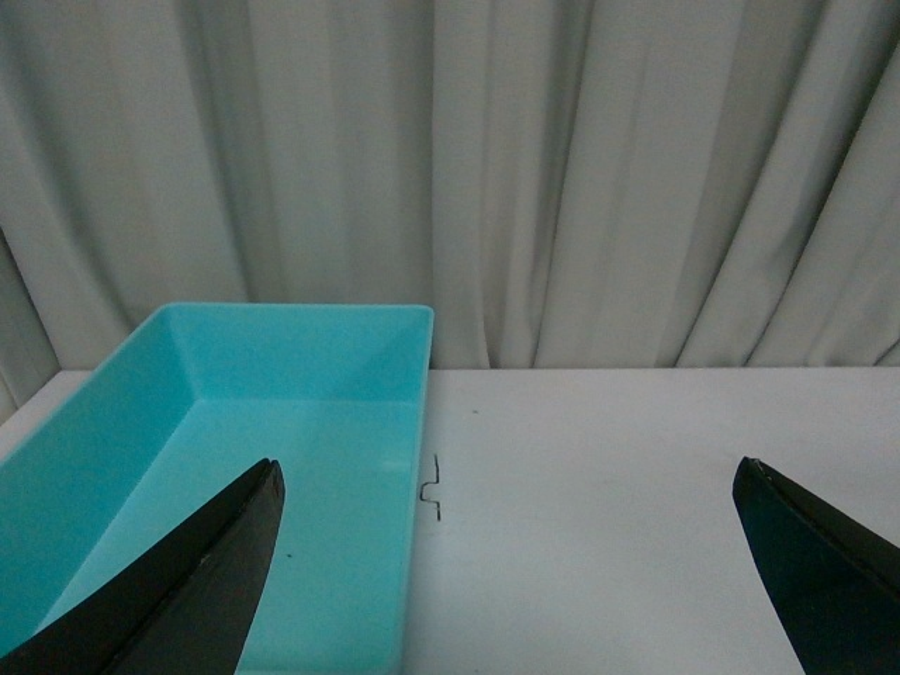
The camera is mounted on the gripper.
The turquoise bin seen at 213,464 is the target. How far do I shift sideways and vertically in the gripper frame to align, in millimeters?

Left: 206 mm, then down: 251 mm.

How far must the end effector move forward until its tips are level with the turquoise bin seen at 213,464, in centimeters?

27.8 cm.

